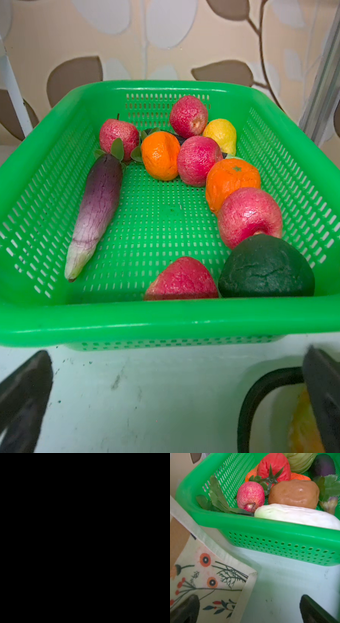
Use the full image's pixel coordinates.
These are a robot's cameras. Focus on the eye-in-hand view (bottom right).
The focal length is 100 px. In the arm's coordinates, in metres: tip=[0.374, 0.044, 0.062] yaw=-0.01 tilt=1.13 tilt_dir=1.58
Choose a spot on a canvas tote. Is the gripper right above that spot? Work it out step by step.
Canvas tote: at (204, 577)
Going straight down, the gripper lands at: (250, 609)
Gap right in the picture ~ -0.048 m
Gap up in the picture ~ 0.024 m
Picture right, in the arm's axes = (cos(yaw), sin(yaw)) = (cos(-0.01), sin(-0.01)) = (1.000, -0.010)
Picture up, in the arm's axes = (-sin(yaw), cos(yaw)) = (0.010, 1.000)
Move = gap right * picture right + gap up * picture up = -0.048 * (1.000, -0.010) + 0.024 * (0.010, 1.000) = (-0.048, 0.024) m
Target = tip + move = (0.374, 0.044) + (-0.048, 0.024) = (0.326, 0.068) m
Distance to move = sqrt((-0.048)**2 + 0.024**2) = 0.054 m
Lined up (within 0.02 m)? 0.054 >= 0.02, so no
